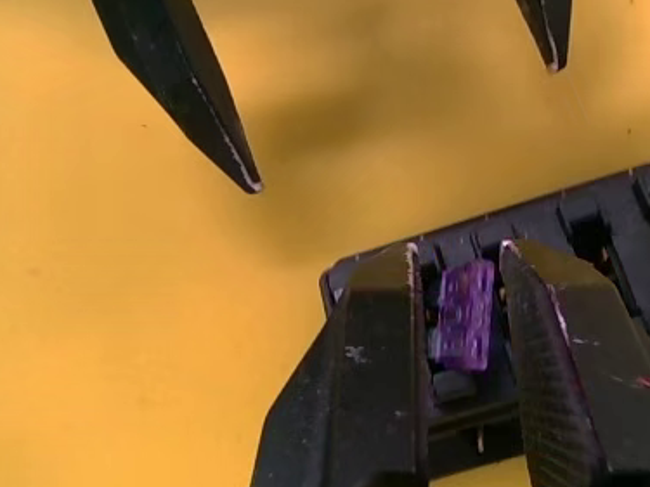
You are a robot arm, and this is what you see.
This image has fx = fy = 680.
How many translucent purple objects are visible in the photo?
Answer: There is one translucent purple object visible.
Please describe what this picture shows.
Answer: The picture shows dark, pointed gripper fingers over a yellow-orange surface, with a small translucent purple piece between two of them at a black slotted holder.
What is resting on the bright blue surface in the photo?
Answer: The surface is yellow-orange, not blue; a black slotted object rests on it.
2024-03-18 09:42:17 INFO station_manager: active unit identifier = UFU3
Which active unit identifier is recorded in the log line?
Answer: The identifier is UFU3.
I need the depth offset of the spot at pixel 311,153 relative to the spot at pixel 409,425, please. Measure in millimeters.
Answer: 113
